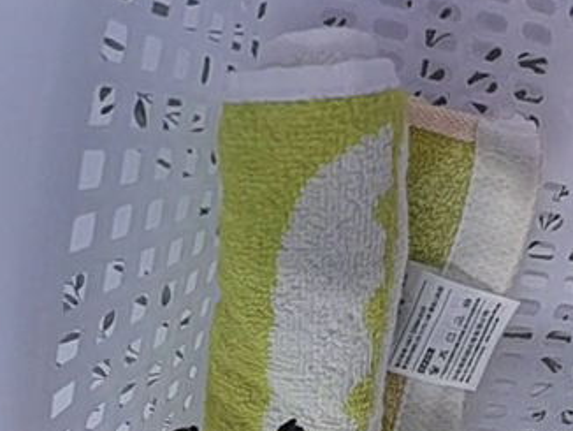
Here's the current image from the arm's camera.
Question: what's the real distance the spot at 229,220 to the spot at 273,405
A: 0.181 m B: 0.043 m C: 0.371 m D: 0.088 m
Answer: B

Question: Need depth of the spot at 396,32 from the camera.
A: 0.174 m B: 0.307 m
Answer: A

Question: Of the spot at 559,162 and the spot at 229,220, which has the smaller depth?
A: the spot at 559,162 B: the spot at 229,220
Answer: B

